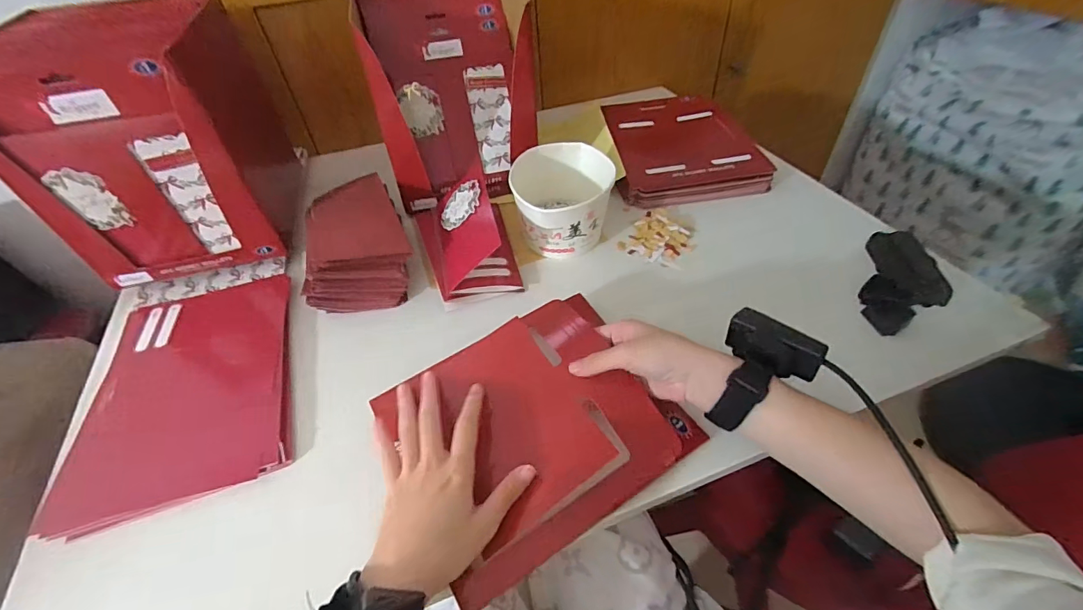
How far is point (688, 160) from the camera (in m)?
0.683
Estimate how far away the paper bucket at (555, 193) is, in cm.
57.5
